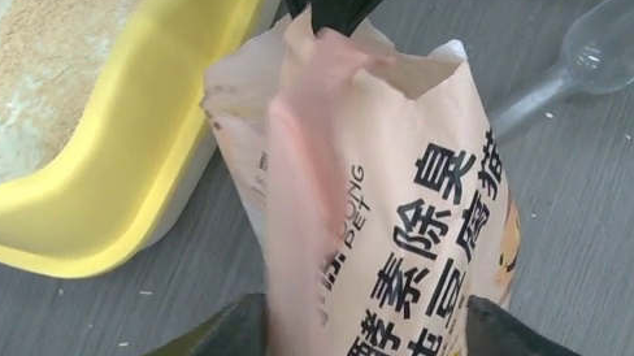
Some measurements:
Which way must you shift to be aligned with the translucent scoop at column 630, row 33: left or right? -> right
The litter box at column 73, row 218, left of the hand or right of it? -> left
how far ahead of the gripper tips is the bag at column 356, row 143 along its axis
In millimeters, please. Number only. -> 75
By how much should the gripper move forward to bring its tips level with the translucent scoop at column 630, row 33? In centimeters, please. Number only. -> 30.0
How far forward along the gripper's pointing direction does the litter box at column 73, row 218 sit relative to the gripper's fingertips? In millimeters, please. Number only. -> 123
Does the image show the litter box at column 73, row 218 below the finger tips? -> no
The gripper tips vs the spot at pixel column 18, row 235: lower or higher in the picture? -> lower
